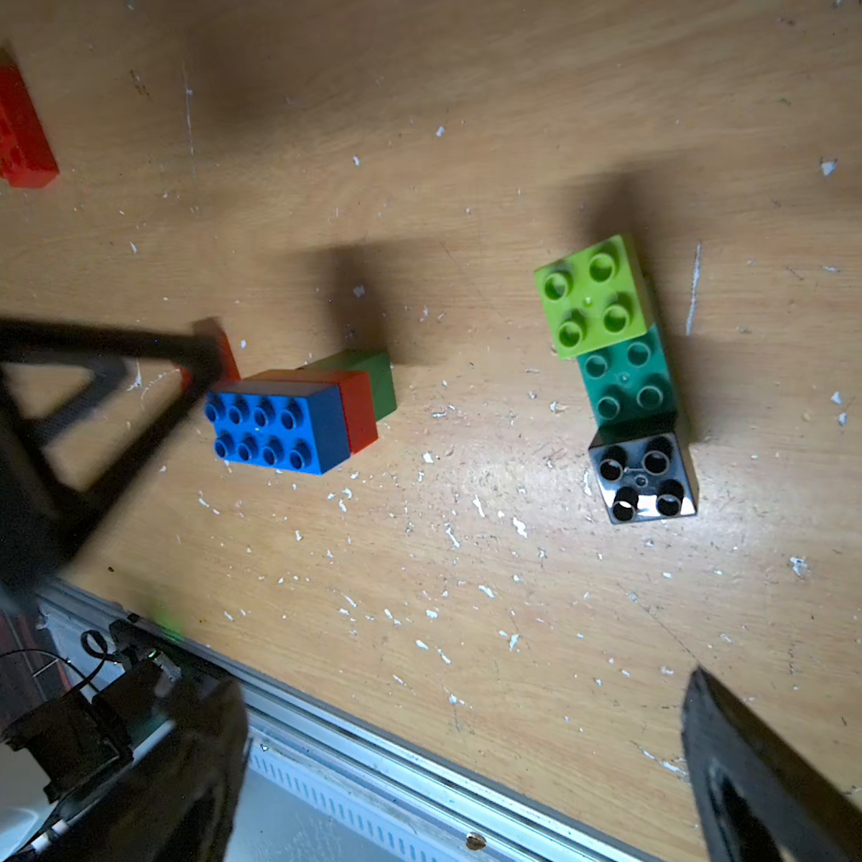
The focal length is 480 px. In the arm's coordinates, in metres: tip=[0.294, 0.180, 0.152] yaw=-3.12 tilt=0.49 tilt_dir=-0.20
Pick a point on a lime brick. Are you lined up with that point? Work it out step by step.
Lime brick: at (593, 296)
Where the gripper would land: (607, 439)
Error right in the picture: about -0.004 m
Error up in the picture: about 0.062 m
Picture right, in the arm's axes = (cos(yaw), sin(yaw)) = (cos(-3.12), sin(-3.12)) = (-1.000, -0.022)
Picture up, in the arm's axes = (-sin(yaw), cos(yaw)) = (0.022, -1.000)
Move = error right * picture right + error up * picture up = -0.004 * (-1.000, -0.022) + 0.062 * (0.022, -1.000) = (0.005, -0.062) m
Target = tip + move = (0.294, 0.180) + (0.005, -0.062) = (0.299, 0.118) m
Distance to move = sqrt(0.005^2 + (-0.062)^2) = 0.062 m
Lined up (within 0.02 m)? 0.062 >= 0.02, so no
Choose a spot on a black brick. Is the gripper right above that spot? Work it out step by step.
Black brick: at (643, 479)
Where the gripper would land: (607, 439)
Error right in the picture: about 0.020 m
Error up in the picture: about 0.004 m
Picture right, in the arm's axes = (cos(yaw), sin(yaw)) = (cos(-3.12), sin(-3.12)) = (-1.000, -0.022)
Picture up, in the arm's axes = (-sin(yaw), cos(yaw)) = (0.022, -1.000)
Move = error right * picture right + error up * picture up = 0.020 * (-1.000, -0.022) + 0.004 * (0.022, -1.000) = (-0.020, -0.004) m
Target = tip + move = (0.294, 0.180) + (-0.020, -0.004) = (0.274, 0.176) m
Distance to move = sqrt((-0.020)^2 + (-0.004)^2) = 0.02040 m
Lined up (within 0.02 m)? 0.02040 >= 0.02, so no
